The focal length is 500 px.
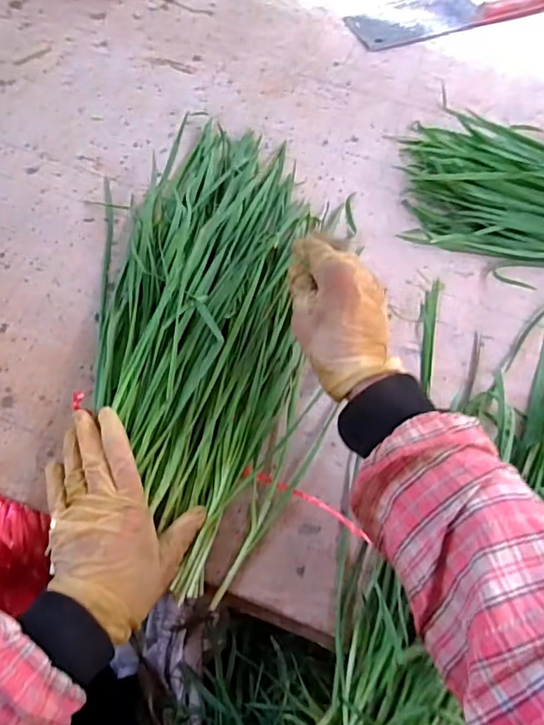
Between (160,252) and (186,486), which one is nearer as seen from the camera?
(186,486)

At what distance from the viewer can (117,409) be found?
0.397 meters

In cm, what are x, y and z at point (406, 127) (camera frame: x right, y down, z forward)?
(15.5, -28.0, 64.7)

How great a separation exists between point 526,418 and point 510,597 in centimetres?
26.1

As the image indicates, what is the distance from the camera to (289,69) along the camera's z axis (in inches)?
26.49

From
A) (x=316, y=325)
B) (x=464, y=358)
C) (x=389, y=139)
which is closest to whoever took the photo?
(x=316, y=325)

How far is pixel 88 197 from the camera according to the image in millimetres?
535

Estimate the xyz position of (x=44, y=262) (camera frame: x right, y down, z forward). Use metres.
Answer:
(-0.237, -0.102, 0.491)

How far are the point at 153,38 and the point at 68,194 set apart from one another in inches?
11.21

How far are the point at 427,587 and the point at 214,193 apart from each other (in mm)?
420

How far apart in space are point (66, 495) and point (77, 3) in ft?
2.240

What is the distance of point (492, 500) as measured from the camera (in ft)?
0.961

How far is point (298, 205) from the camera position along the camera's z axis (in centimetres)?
56.7

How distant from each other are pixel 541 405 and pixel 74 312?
17.71 inches

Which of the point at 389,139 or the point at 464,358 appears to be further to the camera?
the point at 389,139

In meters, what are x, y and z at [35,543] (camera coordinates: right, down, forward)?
(-0.201, 0.154, 0.387)

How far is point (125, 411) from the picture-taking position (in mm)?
398

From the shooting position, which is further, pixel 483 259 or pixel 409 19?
pixel 409 19

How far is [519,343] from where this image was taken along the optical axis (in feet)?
1.747

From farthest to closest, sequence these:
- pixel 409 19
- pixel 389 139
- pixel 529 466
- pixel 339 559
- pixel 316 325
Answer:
pixel 409 19 > pixel 389 139 > pixel 529 466 > pixel 339 559 > pixel 316 325

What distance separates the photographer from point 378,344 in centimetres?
37.5

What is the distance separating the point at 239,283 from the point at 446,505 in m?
0.274

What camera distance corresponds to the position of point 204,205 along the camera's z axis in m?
0.523
